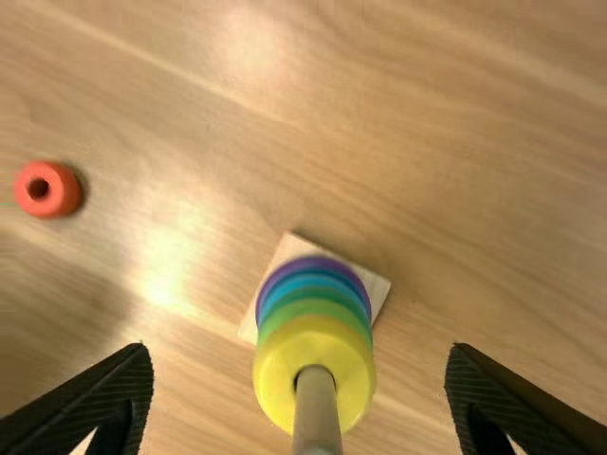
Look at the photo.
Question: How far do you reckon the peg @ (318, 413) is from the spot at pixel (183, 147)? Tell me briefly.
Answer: I'd say 0.224 m.

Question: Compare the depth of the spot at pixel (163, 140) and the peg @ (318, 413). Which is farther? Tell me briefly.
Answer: It's the spot at pixel (163, 140).

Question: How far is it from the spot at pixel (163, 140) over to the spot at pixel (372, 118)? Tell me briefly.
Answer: I get 0.158 m.

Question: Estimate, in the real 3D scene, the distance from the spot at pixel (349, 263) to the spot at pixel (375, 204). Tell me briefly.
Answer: About 0.051 m.

